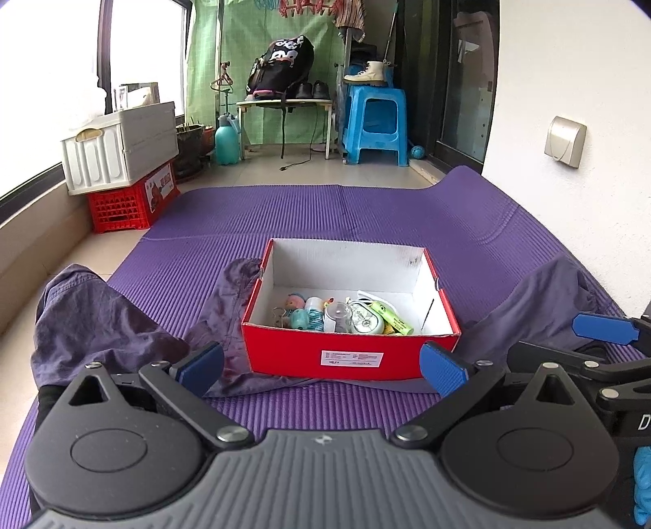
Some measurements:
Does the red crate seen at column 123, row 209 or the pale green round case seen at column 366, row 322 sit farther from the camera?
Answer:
red crate
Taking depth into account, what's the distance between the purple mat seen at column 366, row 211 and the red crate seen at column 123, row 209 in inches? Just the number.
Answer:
31.3
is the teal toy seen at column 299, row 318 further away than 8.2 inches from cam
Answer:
Yes.
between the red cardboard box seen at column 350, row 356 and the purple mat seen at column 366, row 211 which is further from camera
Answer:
purple mat
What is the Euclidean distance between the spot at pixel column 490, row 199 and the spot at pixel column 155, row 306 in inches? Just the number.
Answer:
38.0
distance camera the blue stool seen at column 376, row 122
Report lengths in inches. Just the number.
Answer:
58.6
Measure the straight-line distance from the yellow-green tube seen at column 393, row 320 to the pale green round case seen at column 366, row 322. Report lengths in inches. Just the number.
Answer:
1.6
